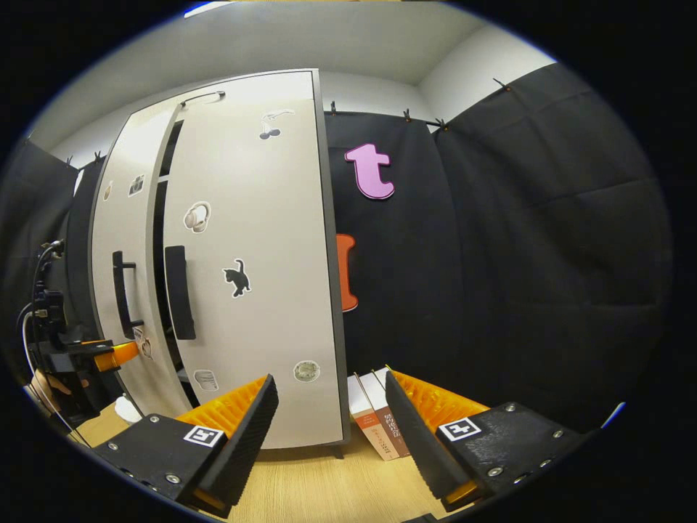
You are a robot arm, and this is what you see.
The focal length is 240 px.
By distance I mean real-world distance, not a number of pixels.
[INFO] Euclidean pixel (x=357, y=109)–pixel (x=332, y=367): 142.6 cm.
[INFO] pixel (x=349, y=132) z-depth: 101.9 cm.
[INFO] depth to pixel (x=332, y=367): 38.6 cm.
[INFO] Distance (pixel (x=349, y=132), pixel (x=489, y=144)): 70.5 cm.
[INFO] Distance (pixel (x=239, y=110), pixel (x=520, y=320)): 121.5 cm.
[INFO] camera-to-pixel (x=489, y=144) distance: 83.5 cm.
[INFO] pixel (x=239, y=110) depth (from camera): 37.9 cm.
